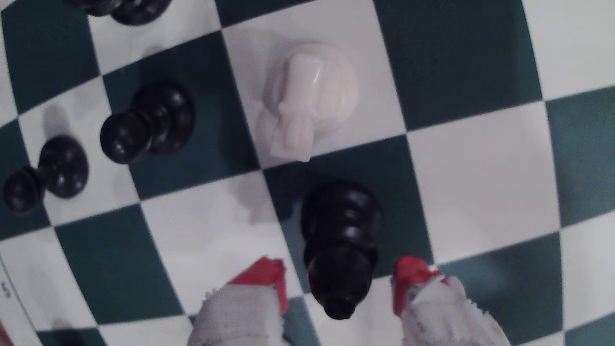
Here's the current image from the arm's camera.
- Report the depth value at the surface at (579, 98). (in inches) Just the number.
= 4.3
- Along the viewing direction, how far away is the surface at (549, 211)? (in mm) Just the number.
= 117
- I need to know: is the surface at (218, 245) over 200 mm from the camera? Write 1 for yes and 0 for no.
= 0
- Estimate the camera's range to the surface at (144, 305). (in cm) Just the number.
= 13.6
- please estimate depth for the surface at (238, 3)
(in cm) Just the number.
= 11.0
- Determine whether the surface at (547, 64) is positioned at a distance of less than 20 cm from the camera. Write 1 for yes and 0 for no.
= 1
